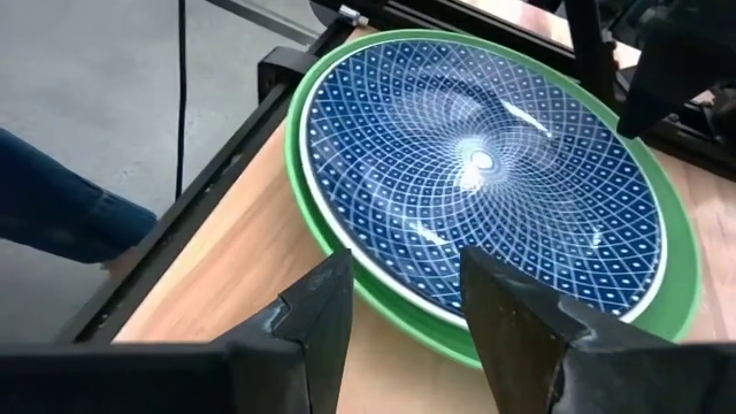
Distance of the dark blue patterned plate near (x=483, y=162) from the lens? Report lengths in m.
approximately 0.252 meters
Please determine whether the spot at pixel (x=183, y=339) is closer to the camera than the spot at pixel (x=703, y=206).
yes
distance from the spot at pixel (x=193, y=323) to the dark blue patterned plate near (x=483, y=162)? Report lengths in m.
approximately 0.197 meters
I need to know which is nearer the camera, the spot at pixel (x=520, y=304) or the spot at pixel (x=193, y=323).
the spot at pixel (x=520, y=304)
